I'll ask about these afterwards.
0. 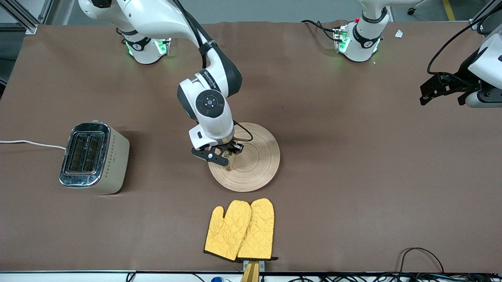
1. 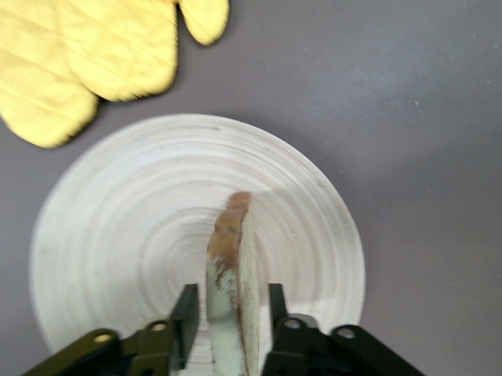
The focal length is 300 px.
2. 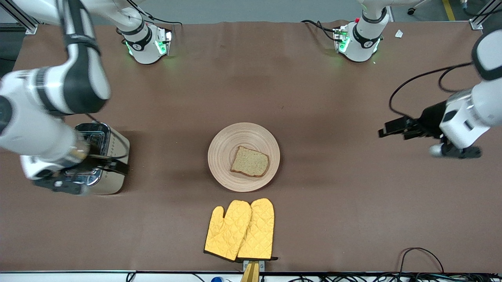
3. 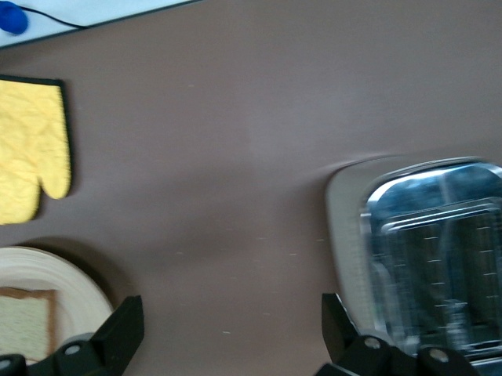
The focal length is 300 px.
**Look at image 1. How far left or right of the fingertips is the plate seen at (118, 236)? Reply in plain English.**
The TCP must translate sideways to align with the plate seen at (118, 236), by 5 in to the left.

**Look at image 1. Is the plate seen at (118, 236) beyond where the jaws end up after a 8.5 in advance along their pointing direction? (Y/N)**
N

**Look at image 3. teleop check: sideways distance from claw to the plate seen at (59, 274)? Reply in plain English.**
The TCP must translate sideways to align with the plate seen at (59, 274), by 11 in to the left.

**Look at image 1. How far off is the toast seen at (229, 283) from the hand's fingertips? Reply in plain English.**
Distance from the claw tips to the toast seen at (229, 283) is estimated at 1 in.

